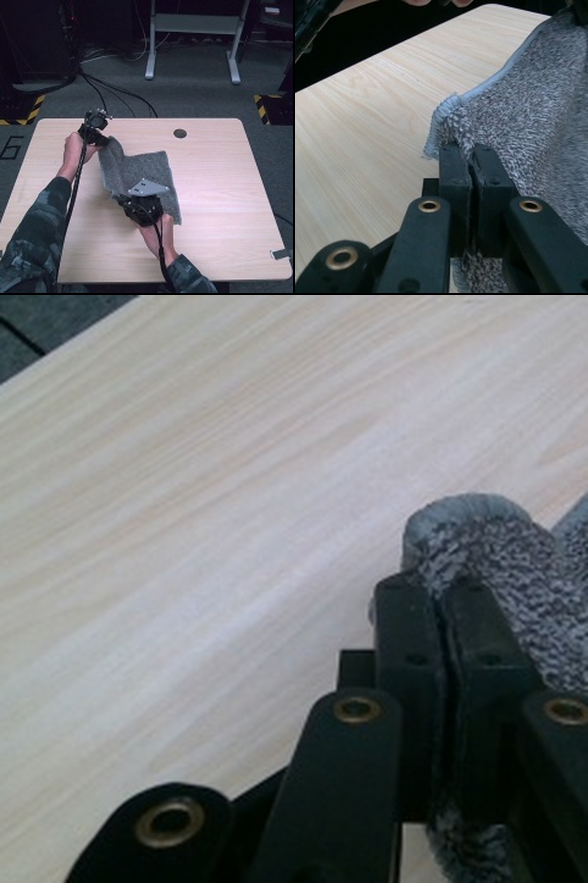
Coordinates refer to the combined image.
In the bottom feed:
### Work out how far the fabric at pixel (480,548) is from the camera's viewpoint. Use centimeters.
12.7

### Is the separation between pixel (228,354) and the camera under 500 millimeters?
yes

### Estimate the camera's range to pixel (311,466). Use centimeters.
22.6

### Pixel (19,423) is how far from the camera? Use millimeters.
263

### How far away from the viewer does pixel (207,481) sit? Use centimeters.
23.5

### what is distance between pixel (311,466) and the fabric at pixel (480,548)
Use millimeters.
112

